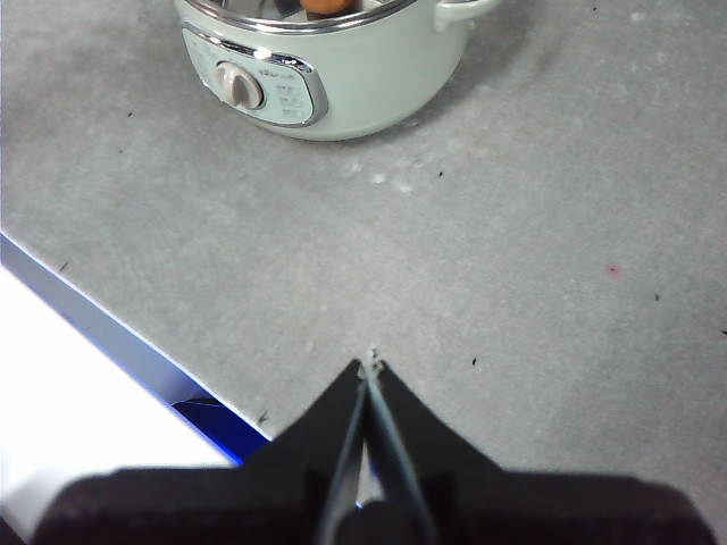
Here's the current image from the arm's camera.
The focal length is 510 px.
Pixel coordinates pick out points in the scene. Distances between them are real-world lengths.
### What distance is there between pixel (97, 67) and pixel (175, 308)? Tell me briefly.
Around 279 mm, point to point.

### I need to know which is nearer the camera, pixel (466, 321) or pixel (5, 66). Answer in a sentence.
Pixel (466, 321) sits closer.

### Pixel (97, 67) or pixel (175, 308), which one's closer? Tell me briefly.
Pixel (175, 308), it seems.

